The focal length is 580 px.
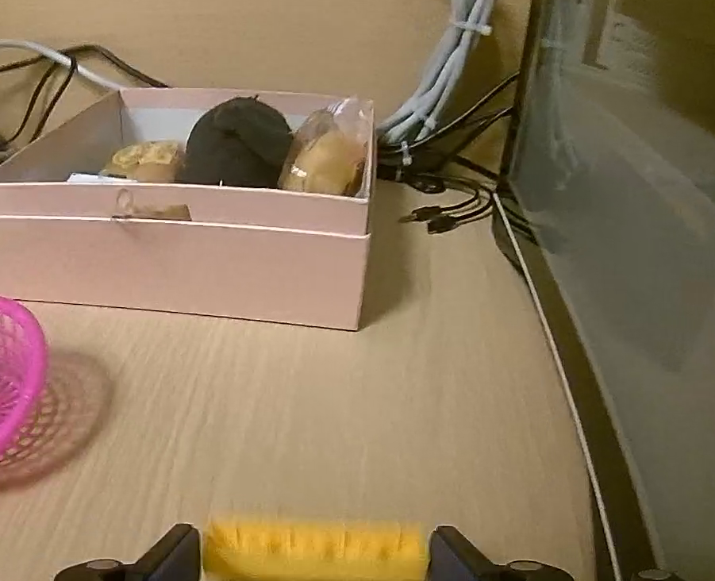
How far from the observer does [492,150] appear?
1.468 feet

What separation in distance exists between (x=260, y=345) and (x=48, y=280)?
0.12 m

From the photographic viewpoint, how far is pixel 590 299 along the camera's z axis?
0.23 metres

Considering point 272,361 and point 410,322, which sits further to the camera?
point 410,322

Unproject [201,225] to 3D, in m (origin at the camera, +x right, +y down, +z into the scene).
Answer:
(-0.067, -0.030, 0.253)

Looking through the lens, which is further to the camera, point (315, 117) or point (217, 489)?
point (315, 117)

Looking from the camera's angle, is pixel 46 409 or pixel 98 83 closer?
pixel 46 409

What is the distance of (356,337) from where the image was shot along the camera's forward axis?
279 mm

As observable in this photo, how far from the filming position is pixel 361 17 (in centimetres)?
41.8

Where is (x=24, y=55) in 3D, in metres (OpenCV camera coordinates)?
(-0.276, -0.216, 0.424)

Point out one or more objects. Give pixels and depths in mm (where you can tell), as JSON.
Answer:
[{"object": "yellow toy brick", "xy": [313, 559], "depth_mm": 138}, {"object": "table", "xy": [384, 417], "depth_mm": 236}, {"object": "glass-sided computer case", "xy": [701, 258]}, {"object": "open pink box", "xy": [178, 258], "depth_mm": 263}]

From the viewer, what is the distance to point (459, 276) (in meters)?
0.34

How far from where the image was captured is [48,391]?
0.22m

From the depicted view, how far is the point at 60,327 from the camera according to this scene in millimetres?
262

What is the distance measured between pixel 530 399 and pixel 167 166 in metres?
0.26

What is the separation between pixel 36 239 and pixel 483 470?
22.9cm

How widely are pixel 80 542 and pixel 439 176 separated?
36.9cm

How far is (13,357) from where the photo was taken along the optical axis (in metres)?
0.21
